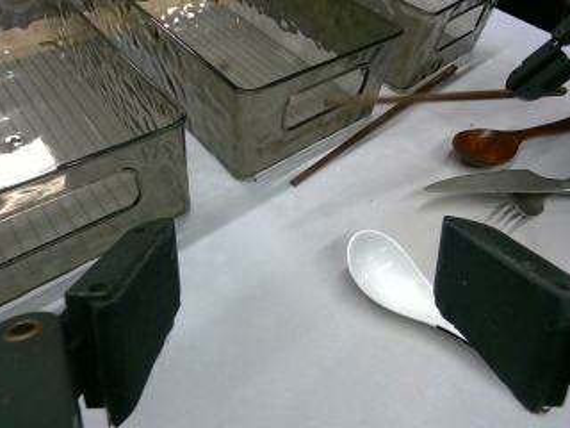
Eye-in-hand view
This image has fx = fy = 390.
Operator: How far is pixel <79, 16> to the white spoon located at <390, 275> in centimetres?
Robot: Around 27.6 centimeters.
Operator: Estimate the depth separation of pixel <271, 152> relative to pixel <157, 261>. Answer in centimetres.
Robot: Something like 19.6 centimeters.
Operator: Tell me if the white spoon located at <390, 275> is farther away than pixel <437, 207>. Write 1 for yes and 0 for no.
Robot: 0
Operator: What's the distance from my viewpoint to pixel <503, 68> in centimetres?
Robot: I'd say 42.6 centimeters.
Operator: Say the depth of pixel <79, 16>. Answer in centimetres.
Robot: Somewhere near 26.8 centimeters.
